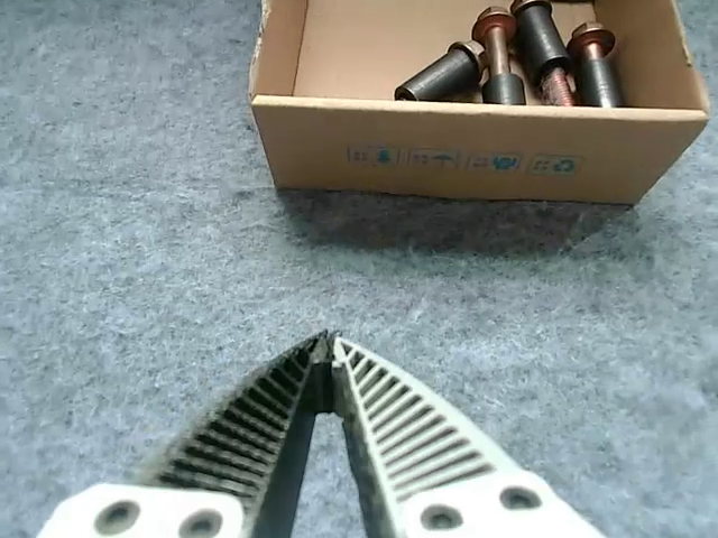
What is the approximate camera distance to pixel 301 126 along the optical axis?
177 millimetres

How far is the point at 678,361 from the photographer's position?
0.584 feet

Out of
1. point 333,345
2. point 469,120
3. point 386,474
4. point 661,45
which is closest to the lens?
point 386,474

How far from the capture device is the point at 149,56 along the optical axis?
25.1cm

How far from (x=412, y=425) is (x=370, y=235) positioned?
117mm

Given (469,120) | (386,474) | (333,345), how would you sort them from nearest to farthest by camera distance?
(386,474), (333,345), (469,120)

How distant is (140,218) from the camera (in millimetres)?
211

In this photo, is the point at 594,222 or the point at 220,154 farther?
the point at 220,154

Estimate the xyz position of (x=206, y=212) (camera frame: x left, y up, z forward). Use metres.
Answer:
(0.063, 0.023, 0.211)

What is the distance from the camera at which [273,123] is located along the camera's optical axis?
17.8 centimetres

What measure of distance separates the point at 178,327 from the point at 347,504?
0.09 meters

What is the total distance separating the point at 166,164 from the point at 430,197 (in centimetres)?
11.6

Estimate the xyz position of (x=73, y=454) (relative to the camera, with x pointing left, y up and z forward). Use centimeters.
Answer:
(9.6, -6.3, 17.1)

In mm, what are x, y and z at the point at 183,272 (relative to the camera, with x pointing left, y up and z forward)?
(69, -2, 199)

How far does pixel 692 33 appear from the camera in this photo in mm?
247

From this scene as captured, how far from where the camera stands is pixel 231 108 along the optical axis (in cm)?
23.5

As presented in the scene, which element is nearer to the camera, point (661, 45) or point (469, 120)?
point (469, 120)

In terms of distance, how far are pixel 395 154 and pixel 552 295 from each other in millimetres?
79

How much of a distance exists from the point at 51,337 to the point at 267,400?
0.13 metres

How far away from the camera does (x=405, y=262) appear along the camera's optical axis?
19.8 centimetres

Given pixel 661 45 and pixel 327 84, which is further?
pixel 327 84

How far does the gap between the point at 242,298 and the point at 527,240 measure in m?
0.11

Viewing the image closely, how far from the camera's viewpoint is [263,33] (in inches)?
7.20
